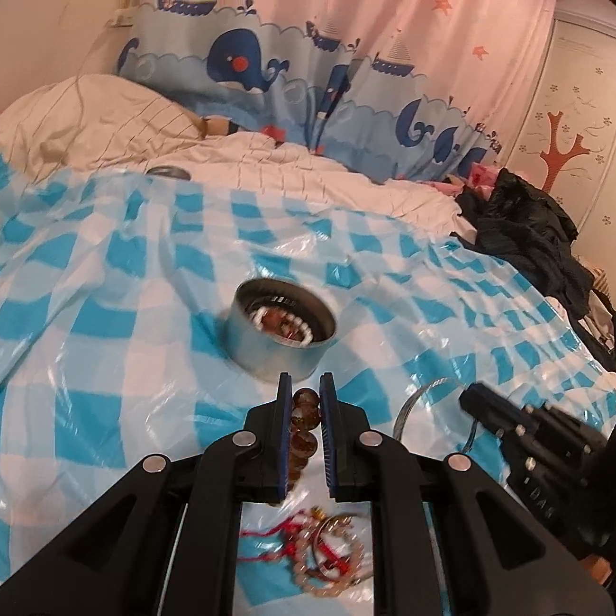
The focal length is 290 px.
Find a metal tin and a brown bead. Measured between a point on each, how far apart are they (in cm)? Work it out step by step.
Metal tin: pixel (262, 354), depth ≈ 23.4 cm
Brown bead: pixel (304, 415), depth ≈ 11.5 cm
Difference across the image ≈ 3.3 cm
Depth difference = 23.4 - 11.5 = 11.9 cm
Total distance = √(difference across the image² + depth difference²) = √(3.3² + 11.9²) = 12.3 cm
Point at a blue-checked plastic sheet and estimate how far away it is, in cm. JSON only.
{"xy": [78, 298], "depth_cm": 20.9}
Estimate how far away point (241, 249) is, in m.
0.375
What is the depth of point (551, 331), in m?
0.544
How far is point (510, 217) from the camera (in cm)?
82.0
